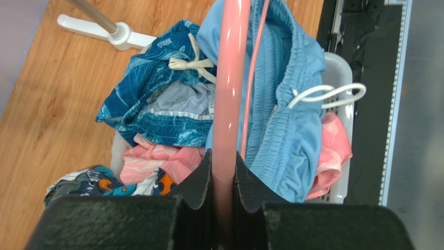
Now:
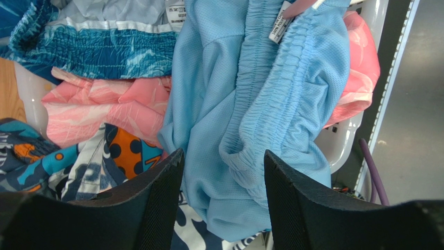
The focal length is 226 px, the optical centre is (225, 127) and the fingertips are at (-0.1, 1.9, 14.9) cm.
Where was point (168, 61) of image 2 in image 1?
[205, 138]
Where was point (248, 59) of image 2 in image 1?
[253, 138]
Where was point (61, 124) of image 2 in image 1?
[130, 170]
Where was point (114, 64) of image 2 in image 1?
[171, 136]
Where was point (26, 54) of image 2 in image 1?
[127, 125]
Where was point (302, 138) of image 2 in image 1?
[289, 194]
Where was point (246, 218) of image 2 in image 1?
out of view
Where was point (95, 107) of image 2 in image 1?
[153, 161]
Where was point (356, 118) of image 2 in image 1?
[341, 189]
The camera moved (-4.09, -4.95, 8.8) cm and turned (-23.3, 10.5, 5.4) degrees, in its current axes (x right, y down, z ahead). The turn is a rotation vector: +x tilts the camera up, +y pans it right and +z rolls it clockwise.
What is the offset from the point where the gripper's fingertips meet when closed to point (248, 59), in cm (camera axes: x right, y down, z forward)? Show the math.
Match in image 1: (253, 138)
Lens distortion: small
Corrected for the turn = (253, 138) rotated by (23.3, -10.5, -5.4) degrees = (208, 42)
Shift in x = 208 - 248 = -40 px
Pixels from centre = 208 - 225 = -17 px
Depth = (focal length × move right - pixels from centre × move ahead) / shift = (226 × (-4.09) - (-17) × 8.8) / (-40) = (-924.34 - (-149.6)) / (-40) = -774.74 / (-40) = 19.4 cm
Right of the camera = (x - centre x) × depth / focal length = (248 - 225) × 19.4 / 226 = 2.0 cm
Down from the camera = (y - centre y) × depth / focal length = (59 - 127) × 19.4 / 226 = -5.8 cm
Offset = (right, down, depth) - fingertips = (2.0, -5.8, 19.4) - (-0.1, 1.9, 14.9) = (2.1, -7.7, 4.5) cm
Would the fingertips close on that exact spot? no
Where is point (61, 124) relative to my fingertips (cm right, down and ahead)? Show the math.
Match in image 1: (130, 170)
Lens distortion: small
Corrected for the turn = (130, 170) rotated by (23.3, -10.5, -5.4) degrees = (77, 88)
Shift in y = 88 - 124 = -36 px
Pixels from centre = 88 - 127 = -39 px
Depth = (focal length × move down - pixels from centre × move ahead) / shift = (226 × (-4.95) - (-39) × 8.8) / (-36) = (-1118.7 - (-343.2)) / (-36) = -775.5 / (-36) = 21.5 cm
Right of the camera ≈ -15.8 cm
Down from the camera ≈ -0.2 cm
Offset = (right, down, depth) - fingertips = (-15.8, -0.2, 21.5) - (-0.1, 1.9, 14.9) = (-15.7, -2.1, 6.6) cm
Would the fingertips close on that exact spot? no
